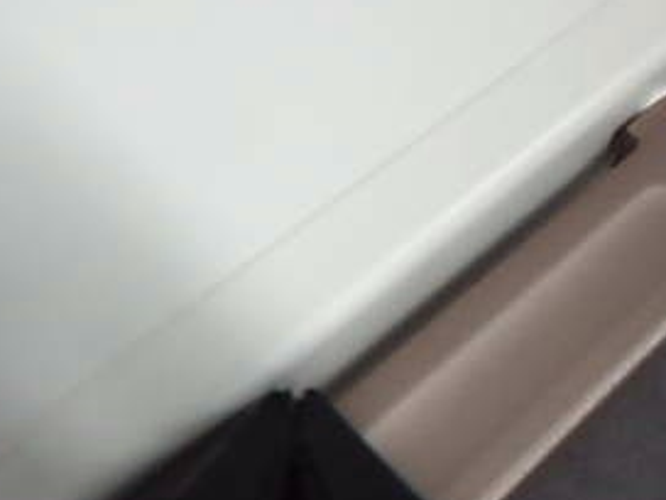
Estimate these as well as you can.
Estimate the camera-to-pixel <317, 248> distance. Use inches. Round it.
6
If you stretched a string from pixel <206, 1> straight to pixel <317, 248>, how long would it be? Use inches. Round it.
2
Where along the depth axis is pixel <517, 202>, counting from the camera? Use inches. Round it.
6
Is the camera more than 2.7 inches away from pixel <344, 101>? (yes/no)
yes
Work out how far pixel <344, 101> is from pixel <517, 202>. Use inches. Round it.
1
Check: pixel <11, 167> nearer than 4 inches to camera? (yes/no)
no
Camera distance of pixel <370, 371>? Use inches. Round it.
6
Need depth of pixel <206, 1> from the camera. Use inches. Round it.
7
